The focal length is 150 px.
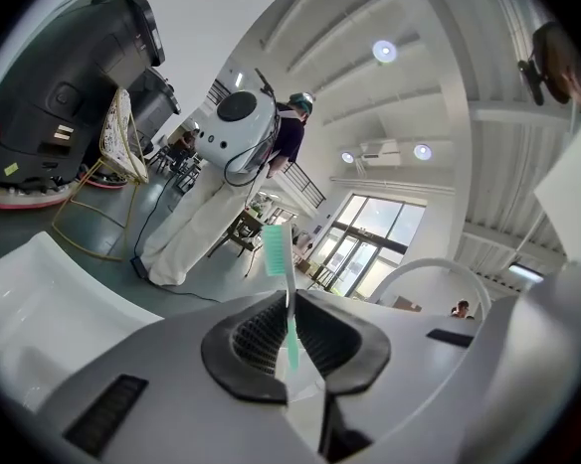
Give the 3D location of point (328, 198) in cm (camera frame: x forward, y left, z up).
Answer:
(698.2, -186.3, 163.1)

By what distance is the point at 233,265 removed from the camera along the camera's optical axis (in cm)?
177.9

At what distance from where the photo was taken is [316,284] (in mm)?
5376

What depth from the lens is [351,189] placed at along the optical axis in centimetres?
635.1

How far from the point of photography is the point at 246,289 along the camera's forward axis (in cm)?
153.6

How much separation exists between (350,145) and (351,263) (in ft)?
16.649

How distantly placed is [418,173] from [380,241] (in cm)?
277.7

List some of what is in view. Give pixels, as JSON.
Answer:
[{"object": "toothbrush handle", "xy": [289, 318]}]

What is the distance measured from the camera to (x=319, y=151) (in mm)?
6141

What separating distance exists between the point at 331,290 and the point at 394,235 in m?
2.910

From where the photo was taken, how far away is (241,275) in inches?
68.15

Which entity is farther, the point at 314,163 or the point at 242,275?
the point at 314,163

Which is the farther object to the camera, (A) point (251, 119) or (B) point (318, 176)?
(B) point (318, 176)

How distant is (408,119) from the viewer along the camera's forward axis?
3156mm

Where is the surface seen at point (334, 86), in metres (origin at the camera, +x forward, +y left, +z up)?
(3.643, -1.549, 4.934)

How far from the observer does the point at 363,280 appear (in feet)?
15.104

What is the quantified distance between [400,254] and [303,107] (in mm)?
5055

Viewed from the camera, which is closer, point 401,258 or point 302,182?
point 401,258
